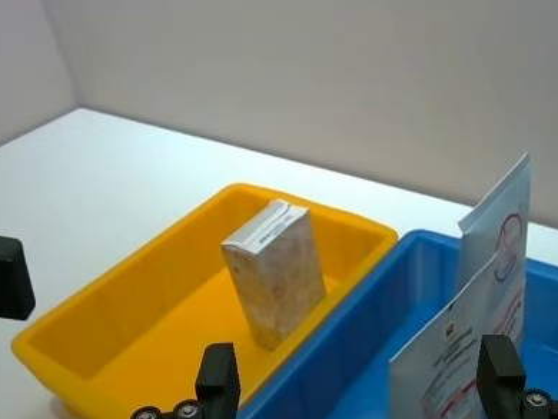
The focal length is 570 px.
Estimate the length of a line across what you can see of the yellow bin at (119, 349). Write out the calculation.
Real size ≈ 24.5 cm
Edge pixels: (71, 409), (350, 213)
Apparent size = √((350 − 71)² + (409 − 213)²) = 341 px
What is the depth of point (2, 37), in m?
0.76
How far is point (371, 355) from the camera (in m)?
0.42
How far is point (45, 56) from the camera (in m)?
0.82
